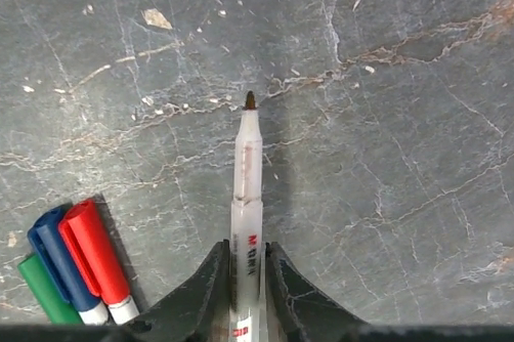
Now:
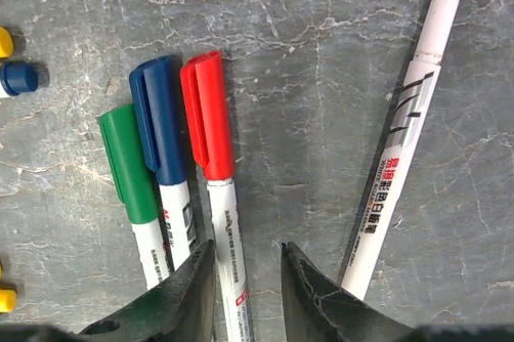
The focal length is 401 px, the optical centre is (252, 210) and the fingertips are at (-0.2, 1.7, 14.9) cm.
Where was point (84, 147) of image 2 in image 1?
[2, 289]
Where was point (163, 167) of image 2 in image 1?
[75, 297]
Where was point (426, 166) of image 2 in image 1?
[302, 256]
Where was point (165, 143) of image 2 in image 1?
[72, 278]
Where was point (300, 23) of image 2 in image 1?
[156, 164]
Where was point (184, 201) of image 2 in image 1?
[103, 317]
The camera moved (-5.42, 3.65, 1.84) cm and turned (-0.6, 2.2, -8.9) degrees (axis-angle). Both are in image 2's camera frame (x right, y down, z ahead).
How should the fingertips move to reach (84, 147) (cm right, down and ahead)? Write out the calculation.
Same point in image 1: (2, 289)
Lens distortion: small
Without the rotation = (2, 289) rotated by (0.6, -2.2, 8.9) degrees = (-29, 245)
Disparity in x = -29 - 84 = -113 px
Pixels from centre = -29 - 252 = -281 px
Depth = (focal length * move right - pixels from centre * move ahead) / disparity = (401 * (-5.42) - (-281) * 1.84) / (-113) = (-2173.42 - (-517.04)) / (-113) = -1656.38 / (-113) = 14.7 cm
Right of the camera = (x - centre x) * depth / focal length = (84 - 252) * 14.7 / 401 = -6.2 cm
Down from the camera = (y - centre y) * depth / focal length = (147 - 210) * 14.7 / 401 = -2.3 cm
Offset = (right, down, depth) - fingertips = (-6.2, -2.3, 14.7) - (-0.2, 1.7, 14.9) = (-6.0, -4.0, -0.2) cm
Between the fingers? no
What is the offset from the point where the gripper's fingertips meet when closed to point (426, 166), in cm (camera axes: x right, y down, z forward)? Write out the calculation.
Same point in image 1: (302, 256)
Lens distortion: small
Without the rotation = (302, 256) rotated by (0.6, -2.2, 8.9) degrees = (279, 258)
Disparity in x = 279 - 426 = -147 px
Pixels from centre = 279 - 252 = 27 px
Depth = (focal length * move right - pixels from centre * move ahead) / disparity = (401 * (-5.42) - 27 * 1.84) / (-147) = (-2173.42 - 49.68) / (-147) = -2223.1 / (-147) = 15.1 cm
Right of the camera = (x - centre x) * depth / focal length = (426 - 252) * 15.1 / 401 = 6.6 cm
Down from the camera = (y - centre y) * depth / focal length = (166 - 210) * 15.1 / 401 = -1.7 cm
Offset = (right, down, depth) - fingertips = (6.6, -1.7, 15.1) - (-0.2, 1.7, 14.9) = (6.8, -3.4, 0.2) cm
Between the fingers? no
